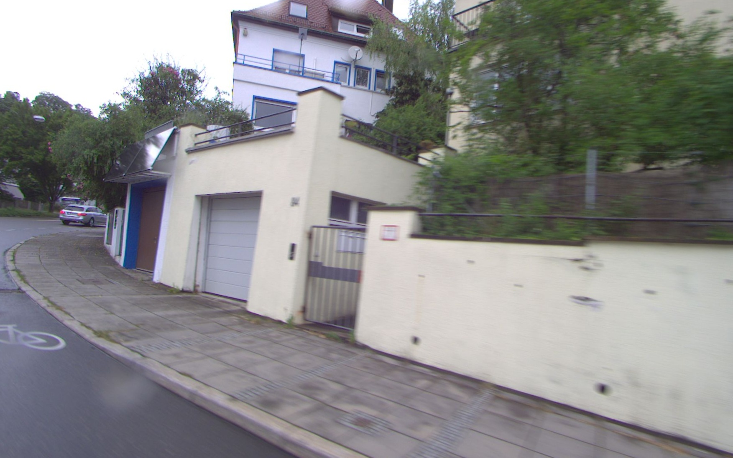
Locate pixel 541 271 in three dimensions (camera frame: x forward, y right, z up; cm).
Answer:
(453, 194, -45)

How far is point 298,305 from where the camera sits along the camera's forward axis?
21.3 feet

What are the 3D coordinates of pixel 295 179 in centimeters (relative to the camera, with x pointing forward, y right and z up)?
(687, -118, 78)

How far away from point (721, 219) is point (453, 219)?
2.74m

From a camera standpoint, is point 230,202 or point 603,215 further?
point 230,202

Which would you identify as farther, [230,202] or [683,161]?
[230,202]

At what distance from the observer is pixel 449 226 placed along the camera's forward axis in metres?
5.49

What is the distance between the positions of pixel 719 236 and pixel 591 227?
114cm

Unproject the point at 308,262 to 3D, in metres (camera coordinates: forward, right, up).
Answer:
(6.60, -0.92, -0.52)

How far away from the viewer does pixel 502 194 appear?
535cm

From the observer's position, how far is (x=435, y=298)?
5098mm

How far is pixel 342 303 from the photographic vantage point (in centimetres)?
616

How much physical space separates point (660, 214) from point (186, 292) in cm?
830

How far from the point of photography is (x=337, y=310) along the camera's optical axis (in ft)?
23.3

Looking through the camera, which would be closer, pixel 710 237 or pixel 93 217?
pixel 710 237

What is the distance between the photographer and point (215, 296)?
864 cm

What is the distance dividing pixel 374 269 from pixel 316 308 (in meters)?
1.60

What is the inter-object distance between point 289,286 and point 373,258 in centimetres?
163

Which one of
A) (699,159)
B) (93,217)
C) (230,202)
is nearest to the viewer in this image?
(699,159)

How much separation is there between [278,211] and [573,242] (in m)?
4.54

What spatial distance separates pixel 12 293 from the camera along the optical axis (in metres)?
7.02

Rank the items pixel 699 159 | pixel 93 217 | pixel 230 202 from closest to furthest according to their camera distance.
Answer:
pixel 699 159 → pixel 230 202 → pixel 93 217

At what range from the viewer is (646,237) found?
4429 millimetres
